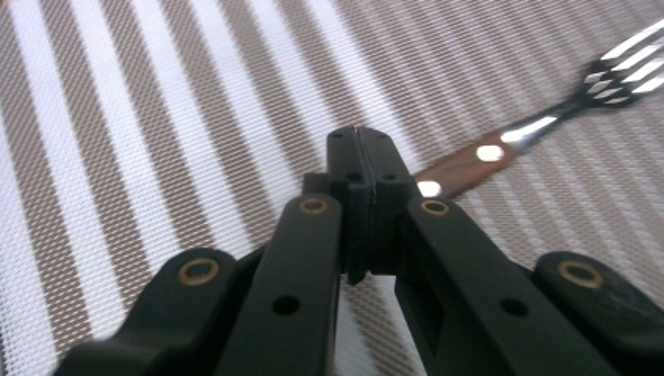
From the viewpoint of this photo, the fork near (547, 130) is 129 mm away.
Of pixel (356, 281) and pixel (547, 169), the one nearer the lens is pixel (356, 281).
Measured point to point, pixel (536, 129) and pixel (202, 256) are 125 mm apart.
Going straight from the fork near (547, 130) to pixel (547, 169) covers 16 mm.
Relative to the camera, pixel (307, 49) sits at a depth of 132 mm.
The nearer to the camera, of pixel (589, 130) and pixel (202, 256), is pixel (202, 256).
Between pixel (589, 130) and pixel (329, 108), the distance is 101 mm.
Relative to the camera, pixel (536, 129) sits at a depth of 128 mm.
